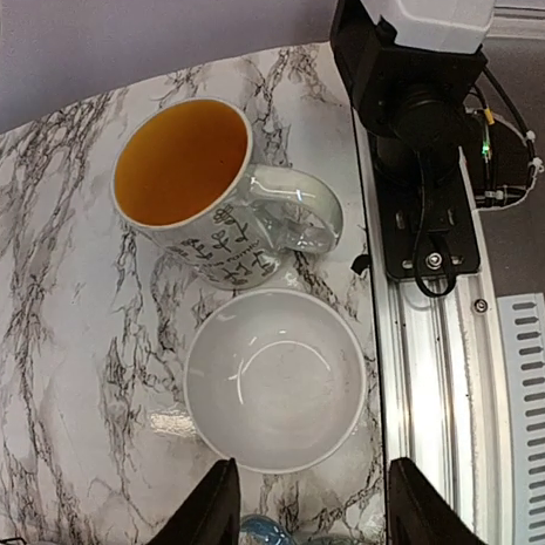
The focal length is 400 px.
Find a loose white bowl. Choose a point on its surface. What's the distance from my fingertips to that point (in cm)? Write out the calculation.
Where the fingertips would meet: pixel (313, 477), depth ~ 9.3 cm
Loose white bowl: pixel (276, 377), depth ~ 27.2 cm
Ahead = object depth - fingertip depth = 27.2 - 9.3 = 17.9 cm
Right of the fingertips ~ -2.5 cm
Down from the fingertips ~ 2.1 cm
Distance = sqrt(ahead**2 + right**2 + down**2) = sqrt(17.9**2 + (-2.5)**2 + 2.1**2) = 18.2 cm
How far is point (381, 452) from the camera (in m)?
0.25
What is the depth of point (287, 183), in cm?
19.8
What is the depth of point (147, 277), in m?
0.32
